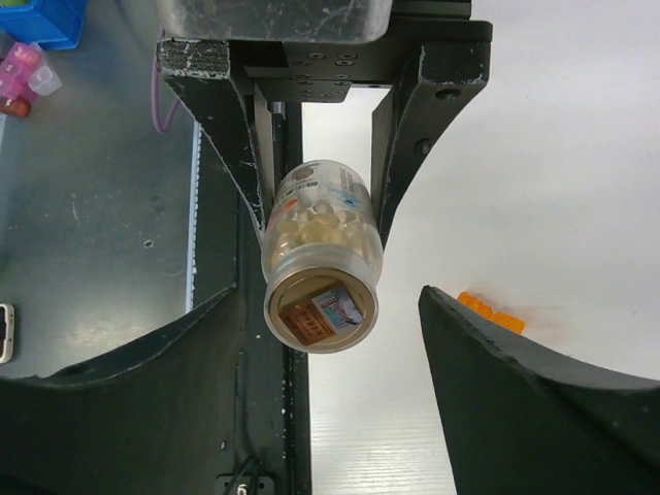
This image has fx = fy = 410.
Input: Find the depth of the spot at pixel (402, 444). Report lengths in centimeters. Answer in JSON.
Output: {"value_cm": 43.0}
Input: What's the camera's distance to the spot at pixel (304, 418)? Report lengths in centimeters. Answer in JSON.
Output: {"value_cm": 45.8}
Input: I'd like the distance from the camera to the spot at pixel (586, 178). Report lengths in centimeters. Answer in JSON.
Output: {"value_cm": 46.5}
Input: Range to the spot at pixel (184, 454)? Report lengths in centimeters. Answer in JSON.
Output: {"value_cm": 8.9}
Input: which one closer to camera, the spot at pixel (37, 133) or the spot at pixel (393, 237)? Answer in JSON.
Output: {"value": "spot at pixel (393, 237)"}
Input: So how far away from us is the spot at pixel (151, 186) in this picture? Report lengths in centimeters. Answer in JSON.
Output: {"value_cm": 56.4}
